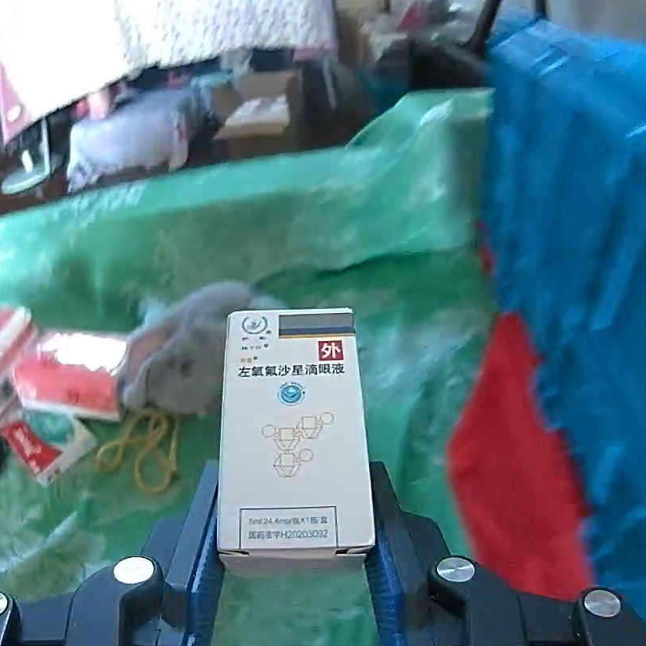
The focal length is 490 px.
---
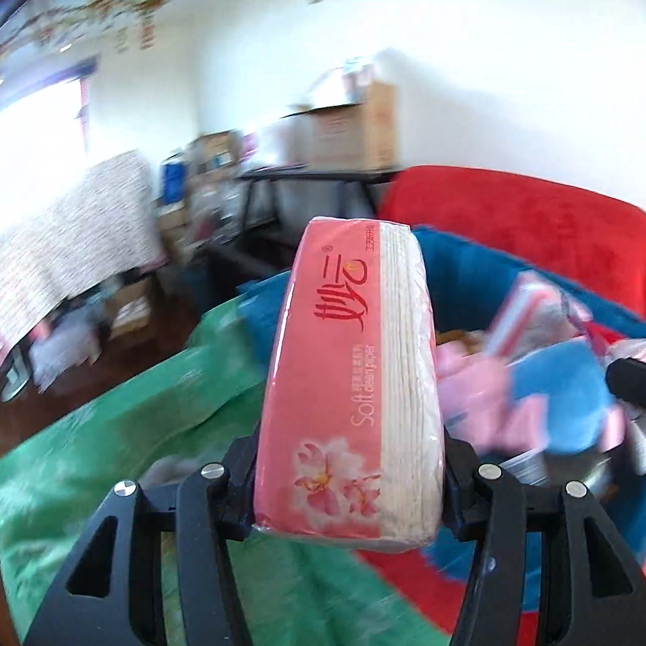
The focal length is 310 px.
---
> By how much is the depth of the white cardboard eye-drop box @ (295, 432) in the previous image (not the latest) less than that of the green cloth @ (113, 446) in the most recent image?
40.6 centimetres.
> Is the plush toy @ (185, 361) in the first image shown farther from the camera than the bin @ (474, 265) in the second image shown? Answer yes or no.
No.
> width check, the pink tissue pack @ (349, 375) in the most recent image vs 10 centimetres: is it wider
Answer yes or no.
No.
